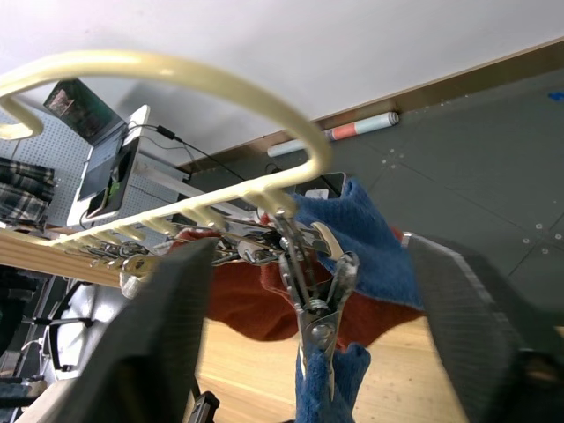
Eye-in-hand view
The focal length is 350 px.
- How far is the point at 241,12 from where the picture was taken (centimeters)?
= 92
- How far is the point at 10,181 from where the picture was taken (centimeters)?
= 141
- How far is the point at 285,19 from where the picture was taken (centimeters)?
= 92
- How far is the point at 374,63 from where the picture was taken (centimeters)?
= 101
